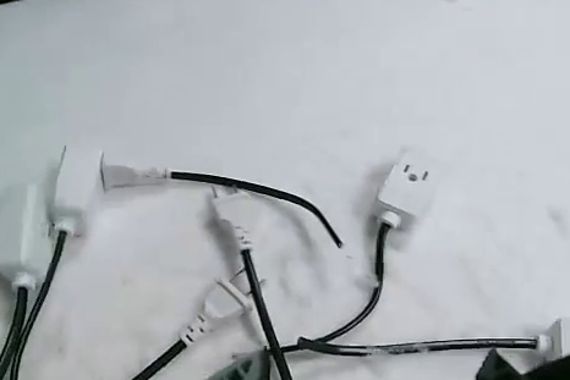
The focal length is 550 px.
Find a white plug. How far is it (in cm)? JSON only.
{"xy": [405, 196], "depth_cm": 31.7}
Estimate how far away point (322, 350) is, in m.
0.278
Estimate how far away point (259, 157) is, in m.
0.352
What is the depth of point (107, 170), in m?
0.320
